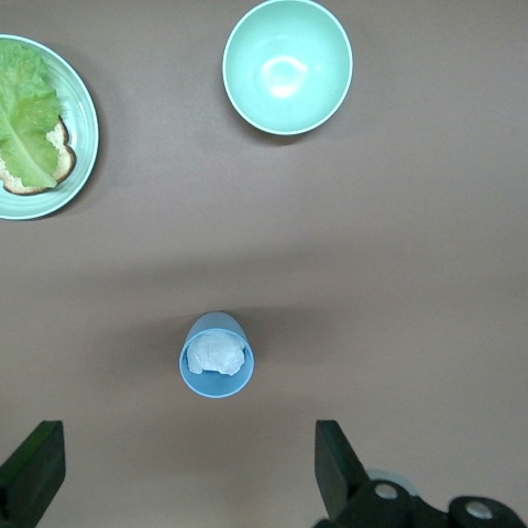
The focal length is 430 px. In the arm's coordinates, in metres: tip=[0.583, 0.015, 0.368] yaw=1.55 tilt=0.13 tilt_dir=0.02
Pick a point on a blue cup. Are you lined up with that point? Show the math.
Blue cup: at (210, 384)
Spot straight below the gripper: (207, 252)
Offset right in the picture ≈ 0.002 m
Offset up in the picture ≈ -0.135 m
Picture right, in the arm's axes = (cos(yaw), sin(yaw)) = (cos(1.55), sin(1.55)) = (0.021, 1.000)
Picture up, in the arm's axes = (-sin(yaw), cos(yaw)) = (-1.000, 0.021)
Move = offset right × picture right + offset up × picture up = 0.002 × (0.021, 1.000) + (-0.135) × (-1.000, 0.021) = (0.135, -0.001) m
New position = tip + move = (0.583, 0.015) + (0.135, -0.001) = (0.718, 0.014) m
Distance to move = √(0.135² + (-0.001)²) = 0.135 m
Lined up (within 0.02 m)? 0.135 ≥ 0.02, so no
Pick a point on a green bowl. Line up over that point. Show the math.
Green bowl: at (286, 65)
Spot straight below the gripper: (207, 252)
Offset right in the picture ≈ 0.094 m
Offset up in the picture ≈ 0.213 m
Picture right, in the arm's axes = (cos(yaw), sin(yaw)) = (cos(1.55), sin(1.55)) = (0.021, 1.000)
Picture up, in the arm's axes = (-sin(yaw), cos(yaw)) = (-1.000, 0.021)
Move = offset right × picture right + offset up × picture up = 0.094 × (0.021, 1.000) + 0.213 × (-1.000, 0.021) = (-0.211, 0.098) m
New position = tip + move = (0.583, 0.015) + (-0.211, 0.098) = (0.372, 0.113) m
Distance to move = √((-0.211)² + 0.098²) = 0.233 m
Lined up to begin with (within 0.02 m)? 0.233 ≥ 0.02, so no
